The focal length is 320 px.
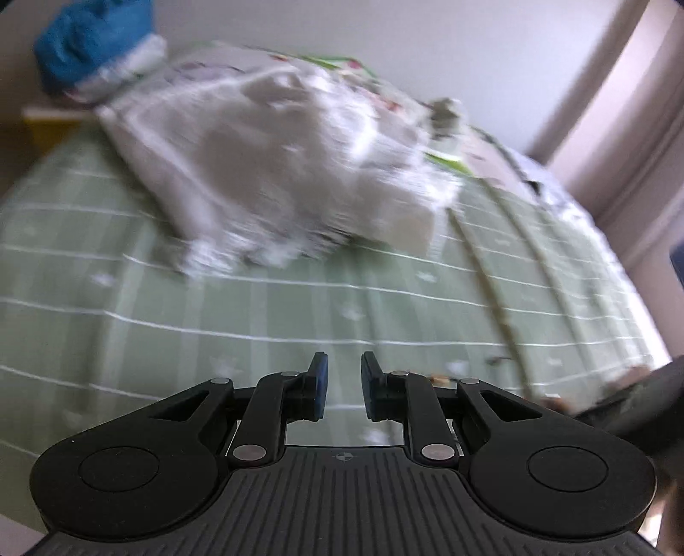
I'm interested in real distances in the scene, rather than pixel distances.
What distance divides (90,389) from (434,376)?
24.7 centimetres

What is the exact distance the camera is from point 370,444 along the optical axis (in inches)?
7.45

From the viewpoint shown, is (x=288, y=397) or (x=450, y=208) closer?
(x=288, y=397)

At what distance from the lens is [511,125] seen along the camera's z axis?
1.152m

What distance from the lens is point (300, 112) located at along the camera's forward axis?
0.812 feet

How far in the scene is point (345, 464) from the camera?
58 mm

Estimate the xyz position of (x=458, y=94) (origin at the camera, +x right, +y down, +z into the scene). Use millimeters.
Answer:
(468, -765, 1055)

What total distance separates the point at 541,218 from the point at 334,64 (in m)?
0.750

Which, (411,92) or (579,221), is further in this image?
(411,92)

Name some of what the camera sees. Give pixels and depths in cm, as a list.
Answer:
- green checked bedsheet [299,308]: 23.4 cm
- crumpled white cloth [278,171]: 23.5 cm

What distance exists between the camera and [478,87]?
1026mm

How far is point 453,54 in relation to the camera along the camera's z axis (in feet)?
3.026

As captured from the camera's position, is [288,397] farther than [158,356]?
No

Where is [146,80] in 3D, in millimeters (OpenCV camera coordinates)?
(-367, -382, 419)

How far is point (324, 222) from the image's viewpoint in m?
0.255

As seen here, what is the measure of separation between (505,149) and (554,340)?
824mm

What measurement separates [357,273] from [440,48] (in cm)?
112.7

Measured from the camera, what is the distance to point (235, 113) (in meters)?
0.267
